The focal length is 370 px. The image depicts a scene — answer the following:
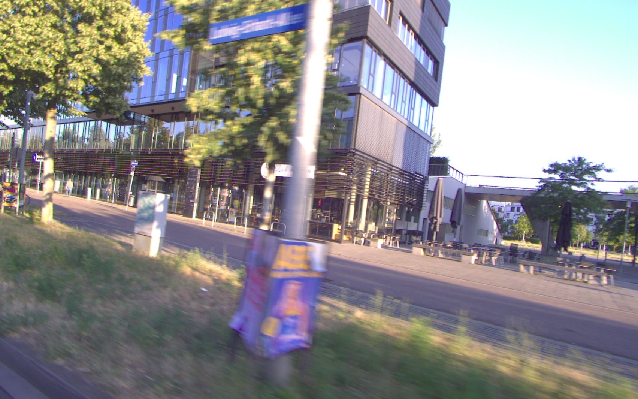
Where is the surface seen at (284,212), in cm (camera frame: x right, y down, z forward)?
(-27, 10, 294)

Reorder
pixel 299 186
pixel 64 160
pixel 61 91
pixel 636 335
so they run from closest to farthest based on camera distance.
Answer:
pixel 299 186
pixel 636 335
pixel 61 91
pixel 64 160

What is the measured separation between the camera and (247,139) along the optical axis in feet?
16.8

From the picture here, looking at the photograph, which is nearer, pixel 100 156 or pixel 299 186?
pixel 299 186

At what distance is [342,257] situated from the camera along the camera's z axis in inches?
594

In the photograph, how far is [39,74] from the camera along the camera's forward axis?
9874mm

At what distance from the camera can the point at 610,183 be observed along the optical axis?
33.5 m

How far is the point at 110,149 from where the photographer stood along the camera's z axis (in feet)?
116

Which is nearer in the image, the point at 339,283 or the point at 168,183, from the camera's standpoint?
the point at 339,283

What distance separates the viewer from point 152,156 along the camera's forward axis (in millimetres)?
31579

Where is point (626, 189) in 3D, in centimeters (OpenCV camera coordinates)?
(3282, -98, 4075)

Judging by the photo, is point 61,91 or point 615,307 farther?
point 615,307

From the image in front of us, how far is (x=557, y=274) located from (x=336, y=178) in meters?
13.0

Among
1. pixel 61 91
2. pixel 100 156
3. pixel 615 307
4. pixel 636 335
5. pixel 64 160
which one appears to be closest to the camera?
pixel 636 335

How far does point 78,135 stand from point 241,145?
144ft

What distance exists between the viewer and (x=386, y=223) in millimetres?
24666

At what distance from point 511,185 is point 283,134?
126 ft

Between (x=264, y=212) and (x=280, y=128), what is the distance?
1.55 metres

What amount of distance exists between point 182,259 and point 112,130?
34689 millimetres

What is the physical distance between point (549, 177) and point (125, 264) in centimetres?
3190

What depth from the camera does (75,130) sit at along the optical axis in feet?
134

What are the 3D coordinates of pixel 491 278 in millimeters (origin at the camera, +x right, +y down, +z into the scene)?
(6242, 2780, 13490)

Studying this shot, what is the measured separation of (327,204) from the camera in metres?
35.8
